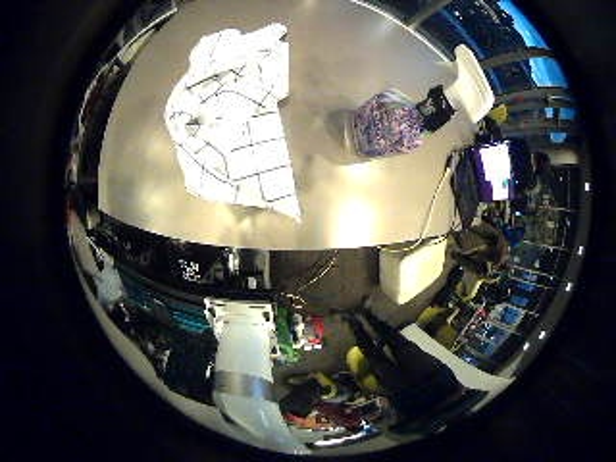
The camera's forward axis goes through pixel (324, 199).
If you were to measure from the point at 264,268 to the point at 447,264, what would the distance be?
254.0cm

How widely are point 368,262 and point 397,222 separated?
1.02 metres

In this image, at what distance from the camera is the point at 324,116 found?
0.29 m

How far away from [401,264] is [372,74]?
1067mm

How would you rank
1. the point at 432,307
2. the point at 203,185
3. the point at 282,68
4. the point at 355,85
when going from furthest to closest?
the point at 432,307 > the point at 355,85 > the point at 282,68 > the point at 203,185

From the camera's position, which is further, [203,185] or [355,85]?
[355,85]

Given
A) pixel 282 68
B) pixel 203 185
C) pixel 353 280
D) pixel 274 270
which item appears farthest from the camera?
pixel 353 280

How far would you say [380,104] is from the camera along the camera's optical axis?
21.0 centimetres

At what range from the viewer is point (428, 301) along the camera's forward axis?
63.37 inches

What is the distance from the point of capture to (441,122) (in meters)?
0.14

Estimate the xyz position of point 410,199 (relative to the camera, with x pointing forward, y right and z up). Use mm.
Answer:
(378, 238, -17)

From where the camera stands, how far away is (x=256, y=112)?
236mm

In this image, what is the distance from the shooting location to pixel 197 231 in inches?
8.46

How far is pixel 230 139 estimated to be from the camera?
0.21 meters

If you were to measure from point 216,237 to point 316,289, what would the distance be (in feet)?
3.63

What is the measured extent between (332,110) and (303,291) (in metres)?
1.25

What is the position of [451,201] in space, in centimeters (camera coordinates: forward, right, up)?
(46.4, 49.5, -3.2)

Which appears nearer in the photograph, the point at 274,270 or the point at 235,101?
the point at 235,101

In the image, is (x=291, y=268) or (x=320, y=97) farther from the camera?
(x=291, y=268)

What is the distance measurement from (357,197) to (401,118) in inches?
7.37

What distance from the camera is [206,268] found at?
10.22 inches

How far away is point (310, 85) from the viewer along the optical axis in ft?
0.90

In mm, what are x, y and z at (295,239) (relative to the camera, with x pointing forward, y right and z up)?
(280, -65, -94)
